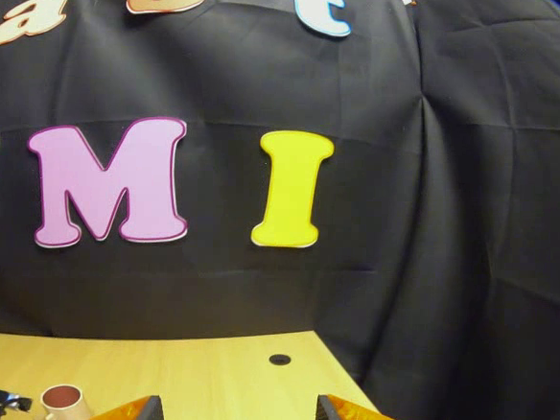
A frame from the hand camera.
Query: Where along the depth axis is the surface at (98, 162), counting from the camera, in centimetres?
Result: 57.6 cm
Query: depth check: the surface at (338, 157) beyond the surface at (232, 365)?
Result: Yes
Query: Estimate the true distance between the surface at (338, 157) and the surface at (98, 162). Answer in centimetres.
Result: 55.6 cm
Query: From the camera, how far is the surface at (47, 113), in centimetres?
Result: 51.6 cm
